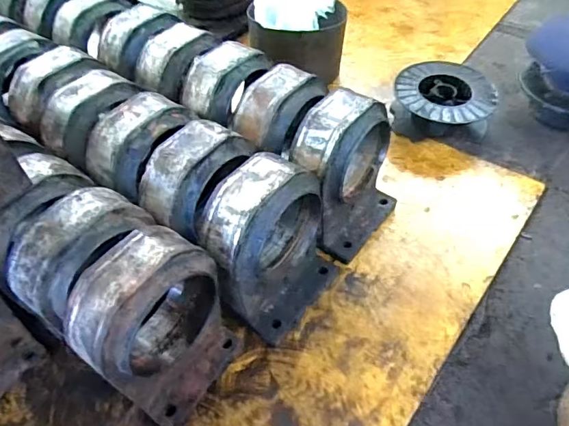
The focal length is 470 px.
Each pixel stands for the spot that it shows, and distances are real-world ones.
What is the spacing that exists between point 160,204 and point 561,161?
99.9cm

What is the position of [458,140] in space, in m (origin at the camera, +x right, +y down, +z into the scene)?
(0.461, -0.193, 1.245)

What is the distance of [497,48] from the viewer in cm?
153.2

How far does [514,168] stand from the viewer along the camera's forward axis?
3.859 ft

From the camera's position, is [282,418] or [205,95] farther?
[205,95]

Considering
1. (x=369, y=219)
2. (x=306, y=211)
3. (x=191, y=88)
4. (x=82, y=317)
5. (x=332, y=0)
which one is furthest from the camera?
(x=332, y=0)

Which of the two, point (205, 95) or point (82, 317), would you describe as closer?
point (82, 317)

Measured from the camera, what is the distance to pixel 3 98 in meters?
0.970

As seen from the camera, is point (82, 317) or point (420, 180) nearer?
point (82, 317)

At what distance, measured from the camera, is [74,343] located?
0.642m

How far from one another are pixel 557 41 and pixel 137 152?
1.035 meters

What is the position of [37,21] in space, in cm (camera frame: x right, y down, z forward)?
(-62.9, -48.9, 120.0)

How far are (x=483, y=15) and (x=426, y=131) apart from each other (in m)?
0.722

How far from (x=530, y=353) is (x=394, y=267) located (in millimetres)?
290

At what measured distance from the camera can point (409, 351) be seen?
864 mm

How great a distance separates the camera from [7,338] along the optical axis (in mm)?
833

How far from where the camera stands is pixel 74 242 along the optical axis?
671mm

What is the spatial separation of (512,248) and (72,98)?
3.127 ft

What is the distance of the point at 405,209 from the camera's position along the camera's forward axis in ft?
3.559

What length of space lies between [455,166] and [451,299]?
40.0cm

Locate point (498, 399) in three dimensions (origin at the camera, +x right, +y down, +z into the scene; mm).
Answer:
(365, 318, 804)

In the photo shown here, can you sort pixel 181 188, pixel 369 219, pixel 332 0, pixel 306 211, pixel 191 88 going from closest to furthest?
1. pixel 181 188
2. pixel 306 211
3. pixel 191 88
4. pixel 369 219
5. pixel 332 0

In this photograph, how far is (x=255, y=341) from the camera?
2.938 ft
